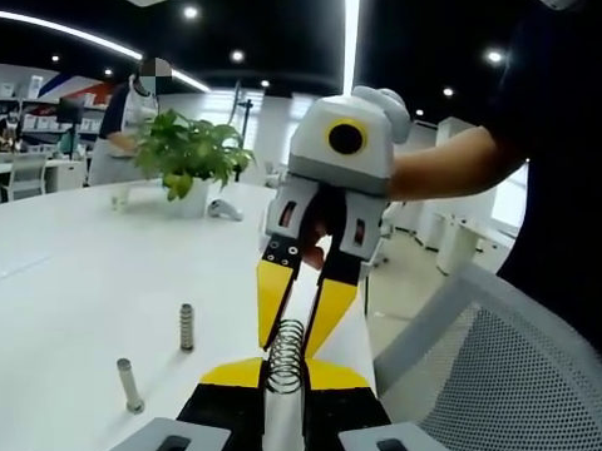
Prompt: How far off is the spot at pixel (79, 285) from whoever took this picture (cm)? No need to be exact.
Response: 29

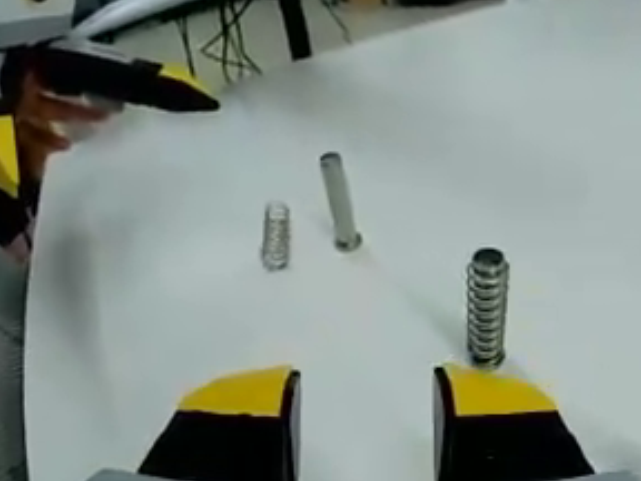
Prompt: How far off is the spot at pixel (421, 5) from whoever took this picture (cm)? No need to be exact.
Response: 454

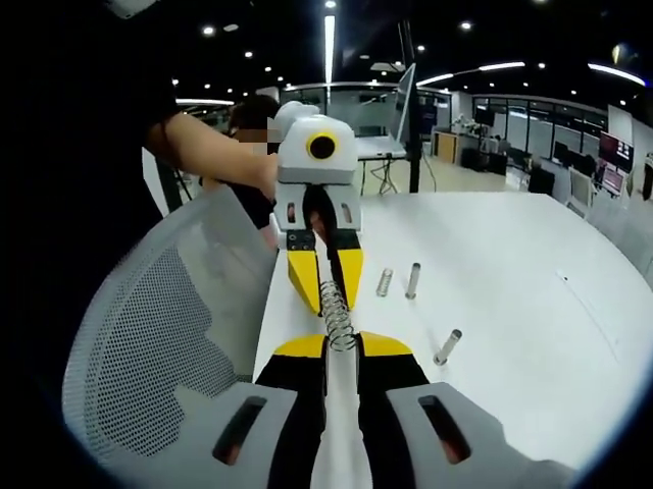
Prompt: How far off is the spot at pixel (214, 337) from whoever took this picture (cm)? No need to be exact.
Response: 22

